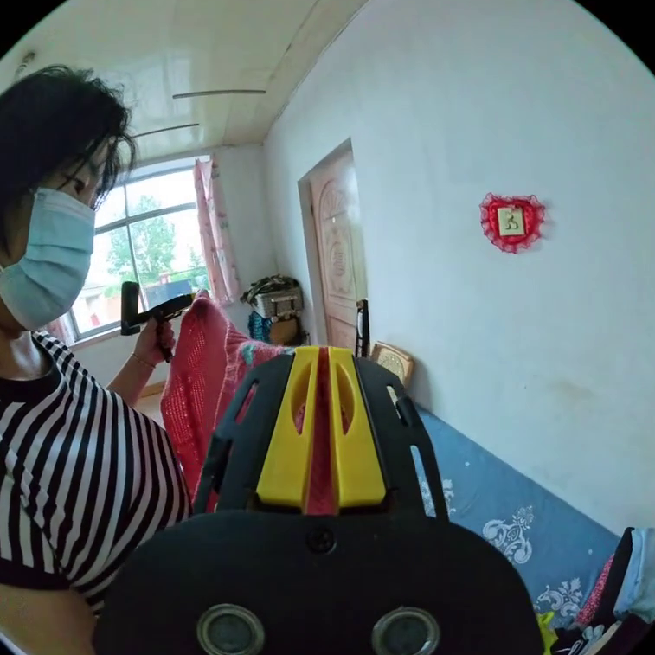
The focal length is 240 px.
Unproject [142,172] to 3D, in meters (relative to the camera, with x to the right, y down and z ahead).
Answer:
(-2.236, -1.982, 2.110)

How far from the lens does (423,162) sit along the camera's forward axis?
992mm

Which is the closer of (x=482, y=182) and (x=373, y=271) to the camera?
(x=482, y=182)

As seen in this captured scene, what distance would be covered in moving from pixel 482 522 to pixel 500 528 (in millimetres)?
82

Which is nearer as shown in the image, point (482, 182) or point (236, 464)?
point (236, 464)

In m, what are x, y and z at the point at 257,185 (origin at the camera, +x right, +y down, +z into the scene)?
(-0.893, -1.862, 2.795)

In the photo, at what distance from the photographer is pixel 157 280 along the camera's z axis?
2681 mm

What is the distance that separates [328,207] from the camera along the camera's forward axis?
6.570 ft

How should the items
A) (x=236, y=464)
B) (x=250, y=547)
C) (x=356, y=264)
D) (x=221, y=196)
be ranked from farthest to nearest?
(x=221, y=196) > (x=356, y=264) > (x=236, y=464) > (x=250, y=547)

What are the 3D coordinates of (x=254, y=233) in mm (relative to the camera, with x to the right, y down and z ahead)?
(-939, -1244, 2965)

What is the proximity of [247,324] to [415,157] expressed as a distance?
280.9 centimetres

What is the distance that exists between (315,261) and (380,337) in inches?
47.39

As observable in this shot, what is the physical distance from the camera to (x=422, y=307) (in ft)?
4.068

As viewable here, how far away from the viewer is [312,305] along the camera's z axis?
2.618 meters

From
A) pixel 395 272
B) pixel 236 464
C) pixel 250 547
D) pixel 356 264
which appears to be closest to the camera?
pixel 250 547

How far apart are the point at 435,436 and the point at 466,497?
39.1 cm

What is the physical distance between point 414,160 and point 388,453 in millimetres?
1382

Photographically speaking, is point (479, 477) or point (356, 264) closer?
point (479, 477)

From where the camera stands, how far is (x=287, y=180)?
2308 mm

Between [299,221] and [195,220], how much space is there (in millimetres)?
1522

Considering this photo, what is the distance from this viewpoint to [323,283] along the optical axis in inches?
97.37

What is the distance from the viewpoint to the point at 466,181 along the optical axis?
0.842 meters

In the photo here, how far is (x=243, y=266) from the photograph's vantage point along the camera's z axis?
301.1 centimetres
